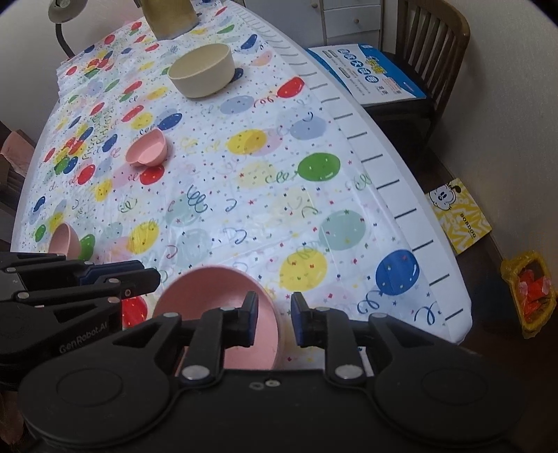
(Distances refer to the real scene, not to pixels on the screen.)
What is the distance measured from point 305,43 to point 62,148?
3.082ft

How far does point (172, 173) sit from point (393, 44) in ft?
3.76

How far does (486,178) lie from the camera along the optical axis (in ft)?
2.40

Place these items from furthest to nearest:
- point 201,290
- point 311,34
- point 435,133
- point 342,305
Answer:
point 435,133 → point 311,34 → point 342,305 → point 201,290

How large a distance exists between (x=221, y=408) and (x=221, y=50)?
0.49 m

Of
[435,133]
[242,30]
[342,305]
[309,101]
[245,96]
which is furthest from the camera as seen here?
[435,133]

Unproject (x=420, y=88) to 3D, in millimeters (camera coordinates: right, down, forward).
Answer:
(520, -528, 703)

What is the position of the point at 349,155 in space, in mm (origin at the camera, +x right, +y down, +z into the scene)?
(88, -93, 279)

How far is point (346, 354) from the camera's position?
0.07 metres

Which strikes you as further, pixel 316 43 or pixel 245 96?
pixel 316 43

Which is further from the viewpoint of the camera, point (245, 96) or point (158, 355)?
point (245, 96)

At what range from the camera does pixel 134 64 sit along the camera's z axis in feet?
1.72

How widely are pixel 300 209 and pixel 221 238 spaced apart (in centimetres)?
9.0

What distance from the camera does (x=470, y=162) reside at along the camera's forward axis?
2.586ft

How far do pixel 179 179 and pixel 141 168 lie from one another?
8.7 centimetres

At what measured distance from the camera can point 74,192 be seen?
1.232ft

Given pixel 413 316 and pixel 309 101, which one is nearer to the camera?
pixel 413 316

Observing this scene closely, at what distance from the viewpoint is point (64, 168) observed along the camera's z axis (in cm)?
41.9

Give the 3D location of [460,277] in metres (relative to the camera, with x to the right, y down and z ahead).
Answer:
(0.189, 0.041, 0.211)

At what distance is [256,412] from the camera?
0.147 feet

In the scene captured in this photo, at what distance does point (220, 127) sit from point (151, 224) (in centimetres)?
16.5

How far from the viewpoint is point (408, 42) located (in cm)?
71.3

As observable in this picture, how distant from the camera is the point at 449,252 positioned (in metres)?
0.22
